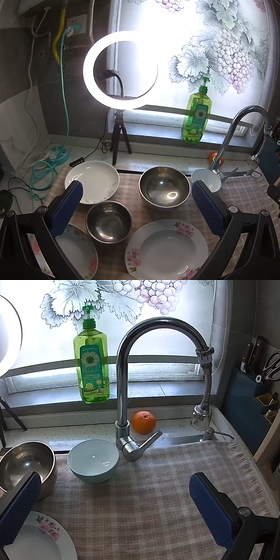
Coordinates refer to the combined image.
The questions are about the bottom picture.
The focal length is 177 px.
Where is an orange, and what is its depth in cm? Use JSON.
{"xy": [143, 421], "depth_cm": 51.5}
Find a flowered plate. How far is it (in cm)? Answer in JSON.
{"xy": [40, 551], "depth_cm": 23.9}
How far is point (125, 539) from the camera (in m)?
0.275
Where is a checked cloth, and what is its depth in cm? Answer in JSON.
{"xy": [142, 509], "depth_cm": 32.4}
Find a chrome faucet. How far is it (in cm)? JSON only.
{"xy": [122, 390], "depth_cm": 36.1}
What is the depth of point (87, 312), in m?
0.396
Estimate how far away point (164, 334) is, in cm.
49.0
